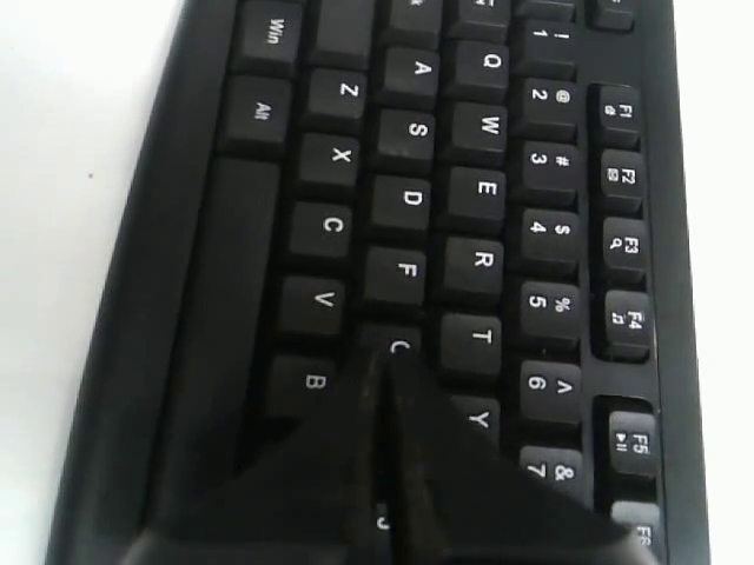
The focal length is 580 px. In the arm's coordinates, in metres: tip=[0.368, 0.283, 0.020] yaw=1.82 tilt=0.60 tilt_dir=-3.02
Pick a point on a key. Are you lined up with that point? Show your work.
Key: at (257, 102)
Where the gripper would land if it went straight down: (378, 419)
Error right in the image ≈ -0.032 m
Error up in the image ≈ 0.077 m
Image right, in the arm's axes = (cos(yaw), sin(yaw)) = (cos(1.82), sin(1.82)) = (-0.247, 0.969)
Image up, in the arm's axes = (-sin(yaw), cos(yaw)) = (-0.969, -0.247)
Move = error right × image right + error up × image up = -0.032 × (-0.247, 0.969) + 0.077 × (-0.969, -0.247) = (-0.067, -0.050) m
Goal = tip + move = (0.368, 0.283) + (-0.067, -0.050) = (0.301, 0.233) m
Length of the move = √((-0.067)² + (-0.050)²) = 0.084 m
Lined up (within 0.02 m)? 0.084 ≥ 0.02, so no
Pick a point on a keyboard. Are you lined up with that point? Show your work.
Keyboard: at (443, 179)
Where the gripper would land if it went straight down: (378, 419)
Error right in the image ≈ 0.016 m
Error up in the image ≈ 0.059 m
Image right, in the arm's axes = (cos(yaw), sin(yaw)) = (cos(1.82), sin(1.82)) = (-0.247, 0.969)
Image up, in the arm's axes = (-sin(yaw), cos(yaw)) = (-0.969, -0.247)
Move = error right × image right + error up × image up = 0.016 × (-0.247, 0.969) + 0.059 × (-0.969, -0.247) = (-0.061, 0.001) m
Goal = tip + move = (0.368, 0.283) + (-0.061, 0.001) = (0.307, 0.284) m
Length of the move = √((-0.061)² + 0.001²) = 0.061 m
Lined up (within 0.02 m)? 0.061 ≥ 0.02, so no
